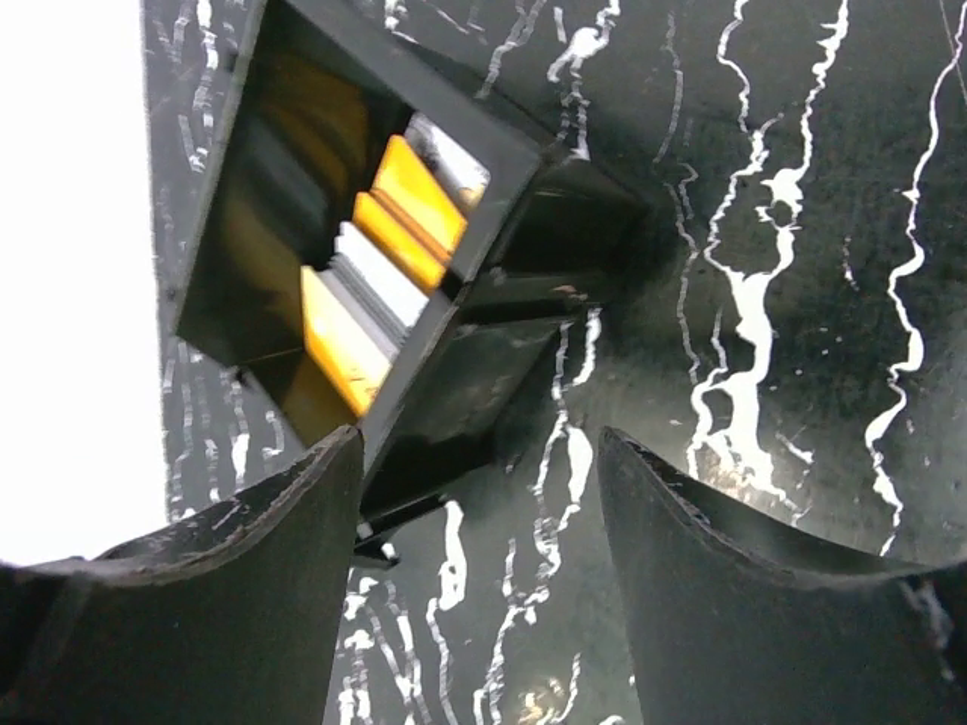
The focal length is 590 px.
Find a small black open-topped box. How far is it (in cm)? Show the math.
Pixel: (324, 76)
Edges: (209, 168), (516, 385)
Size in the image = √((516 - 209)² + (385 - 168)²) = 376 px
Physical size ≈ 12.7 cm
Depth = focal length × physical size / size in the image = 590 × 12.7 / 376 = 19.9 cm
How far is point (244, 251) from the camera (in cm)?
22.5
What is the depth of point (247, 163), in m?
0.200
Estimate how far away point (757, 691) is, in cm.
6.7
